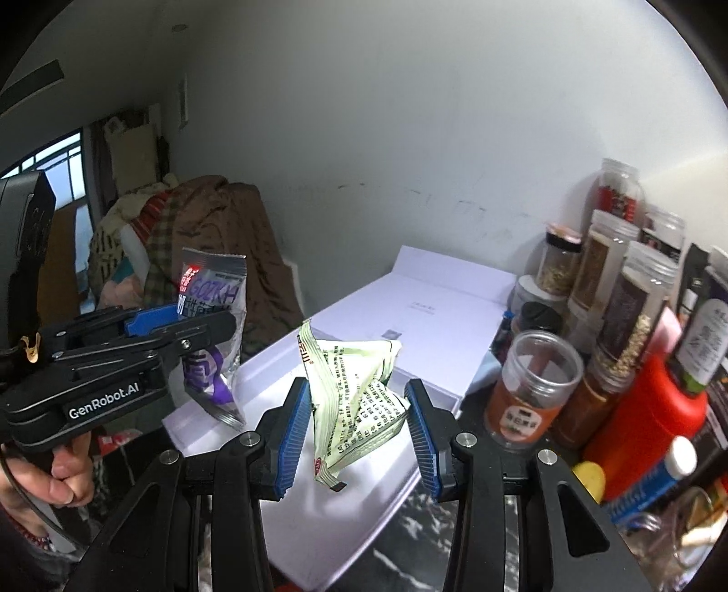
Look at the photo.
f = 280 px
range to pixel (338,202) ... 64.4cm
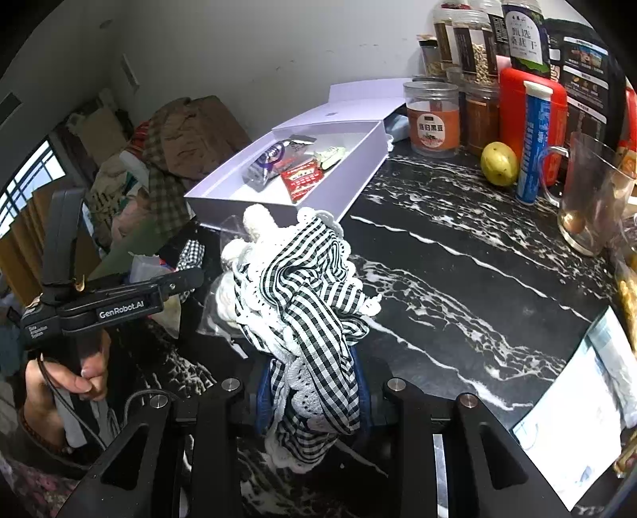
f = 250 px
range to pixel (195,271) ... 20.3cm
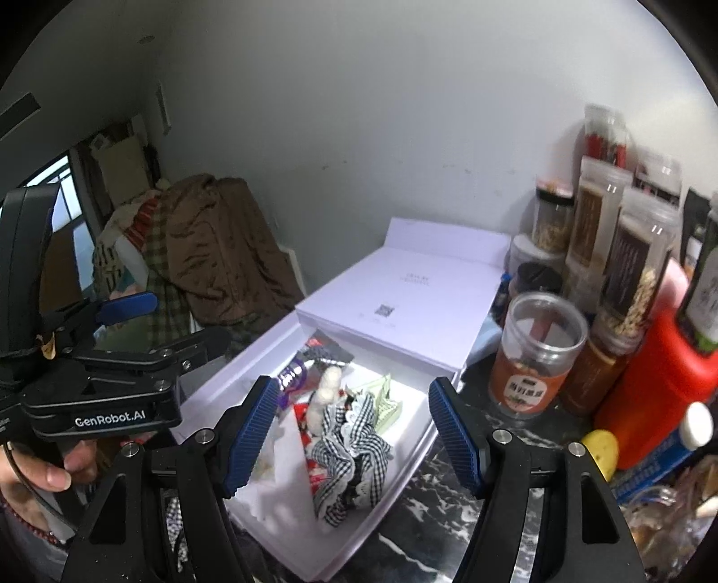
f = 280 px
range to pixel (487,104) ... 28.4cm
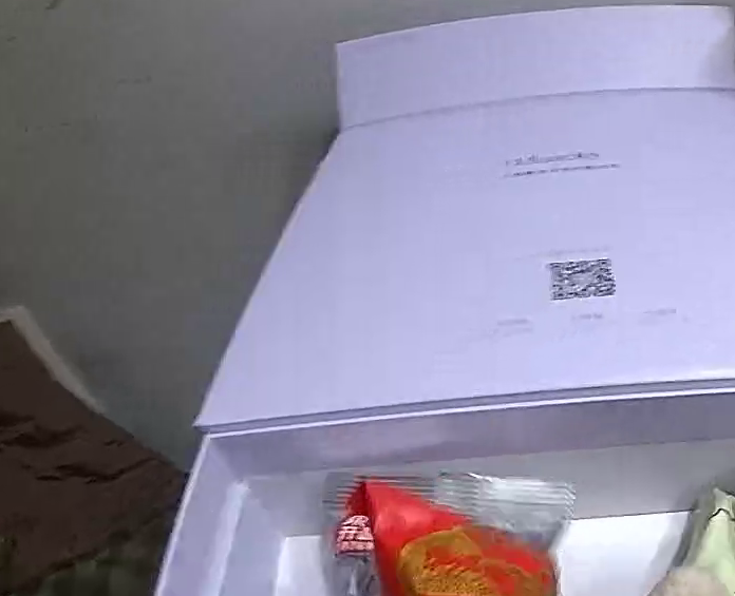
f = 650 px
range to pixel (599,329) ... 16.8cm
